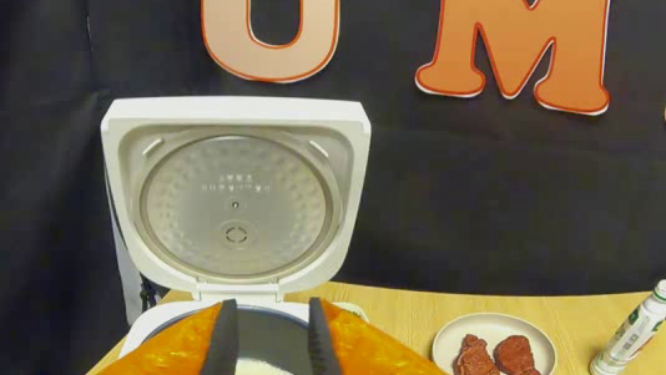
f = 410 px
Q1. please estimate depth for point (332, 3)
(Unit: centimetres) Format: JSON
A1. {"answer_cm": 62.3}

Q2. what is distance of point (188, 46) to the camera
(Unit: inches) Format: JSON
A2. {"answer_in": 30.8}

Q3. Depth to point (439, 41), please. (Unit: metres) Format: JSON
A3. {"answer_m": 0.597}

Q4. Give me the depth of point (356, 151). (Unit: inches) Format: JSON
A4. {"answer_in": 13.4}

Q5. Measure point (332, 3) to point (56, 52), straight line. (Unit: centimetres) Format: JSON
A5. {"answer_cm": 60.6}

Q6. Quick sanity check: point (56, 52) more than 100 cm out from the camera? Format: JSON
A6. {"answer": false}

